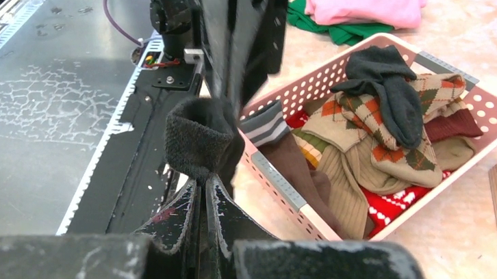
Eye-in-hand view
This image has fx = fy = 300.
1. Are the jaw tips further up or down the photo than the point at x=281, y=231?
Up.
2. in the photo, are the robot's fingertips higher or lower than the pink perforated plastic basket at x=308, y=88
Lower.
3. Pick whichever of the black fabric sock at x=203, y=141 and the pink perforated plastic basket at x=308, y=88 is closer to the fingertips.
The black fabric sock.
